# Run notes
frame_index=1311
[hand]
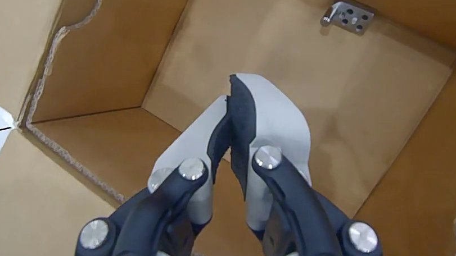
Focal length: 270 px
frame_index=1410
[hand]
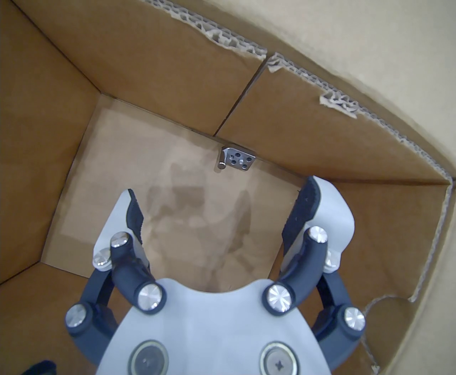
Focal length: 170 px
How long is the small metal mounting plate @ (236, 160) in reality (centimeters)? 4.5
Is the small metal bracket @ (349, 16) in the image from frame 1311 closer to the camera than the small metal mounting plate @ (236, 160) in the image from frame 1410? Nope.
